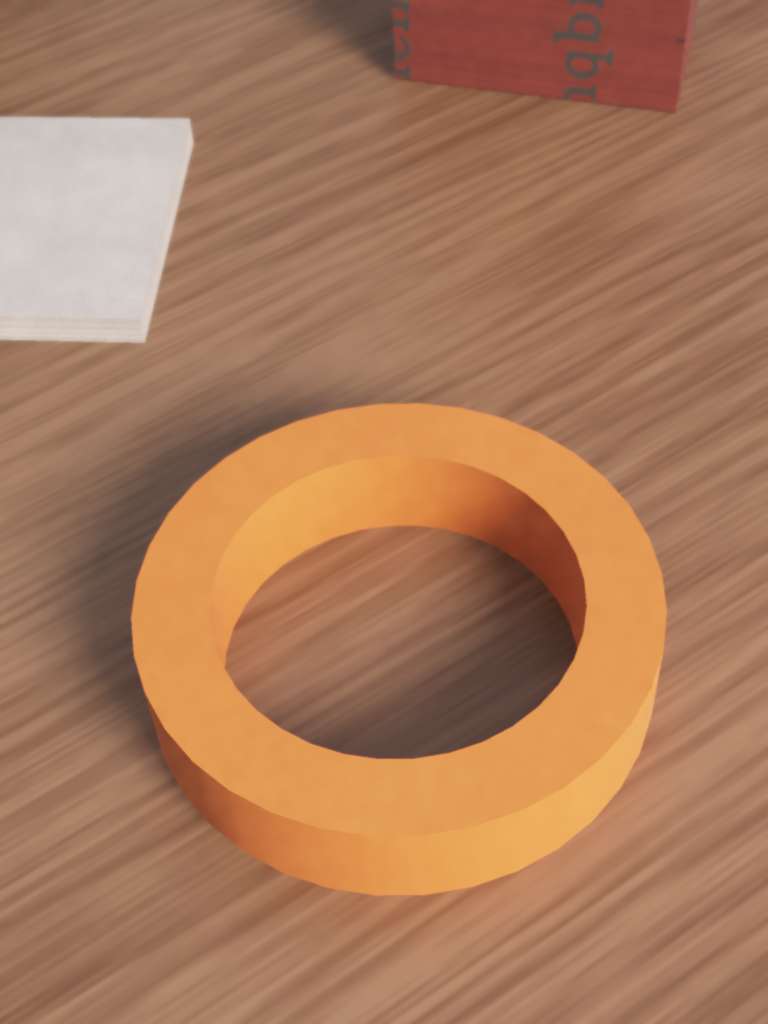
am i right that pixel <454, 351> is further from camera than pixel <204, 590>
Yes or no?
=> Yes.
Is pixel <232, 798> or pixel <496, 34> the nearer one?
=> pixel <232, 798>
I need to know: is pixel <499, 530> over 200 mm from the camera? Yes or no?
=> Yes.
